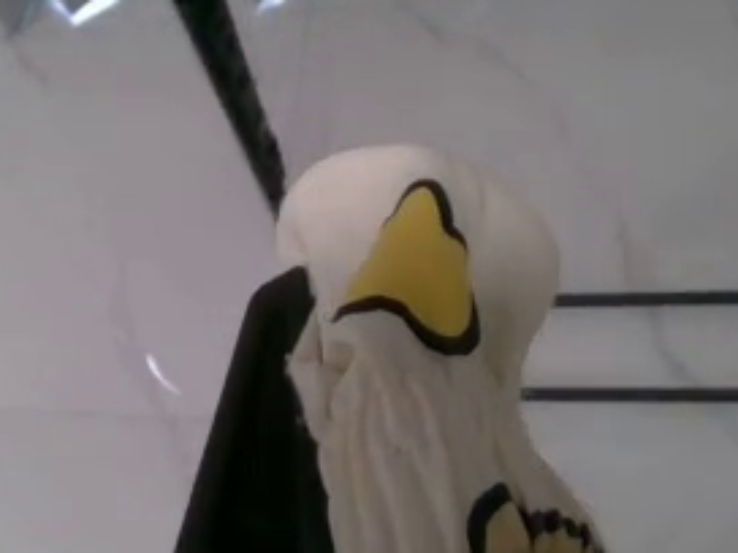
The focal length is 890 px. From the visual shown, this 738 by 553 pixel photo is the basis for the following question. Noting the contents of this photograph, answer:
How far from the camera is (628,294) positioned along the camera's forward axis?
1.285m

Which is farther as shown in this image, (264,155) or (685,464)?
(685,464)

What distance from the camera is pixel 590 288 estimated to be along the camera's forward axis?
51.36 inches

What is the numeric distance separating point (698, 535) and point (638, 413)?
168mm

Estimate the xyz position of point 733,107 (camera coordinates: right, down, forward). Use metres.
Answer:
(0.536, -0.251, 1.408)

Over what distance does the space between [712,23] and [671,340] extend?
54.6 cm

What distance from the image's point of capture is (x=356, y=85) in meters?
1.512

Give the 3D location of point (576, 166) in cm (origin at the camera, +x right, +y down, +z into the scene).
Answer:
(30.7, -16.4, 139.5)

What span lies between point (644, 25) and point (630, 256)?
413mm

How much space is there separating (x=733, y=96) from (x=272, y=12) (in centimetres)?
77.1

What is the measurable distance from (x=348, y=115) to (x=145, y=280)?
0.436 metres

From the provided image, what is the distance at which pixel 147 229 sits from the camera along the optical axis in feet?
4.711

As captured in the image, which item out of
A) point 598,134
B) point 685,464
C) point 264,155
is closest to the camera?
point 264,155

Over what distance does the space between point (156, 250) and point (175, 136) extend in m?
0.224

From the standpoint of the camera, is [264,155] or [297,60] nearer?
[264,155]

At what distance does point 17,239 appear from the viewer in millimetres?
1455

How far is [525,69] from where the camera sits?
1484 mm

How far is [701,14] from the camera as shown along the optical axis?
148.7 centimetres

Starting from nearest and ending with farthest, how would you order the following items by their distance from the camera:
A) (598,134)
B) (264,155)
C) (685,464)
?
(264,155)
(685,464)
(598,134)

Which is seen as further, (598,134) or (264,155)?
(598,134)

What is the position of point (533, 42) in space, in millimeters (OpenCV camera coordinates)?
(261, -381, 1502)

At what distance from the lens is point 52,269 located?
1.421 metres

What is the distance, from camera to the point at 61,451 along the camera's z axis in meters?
1.276
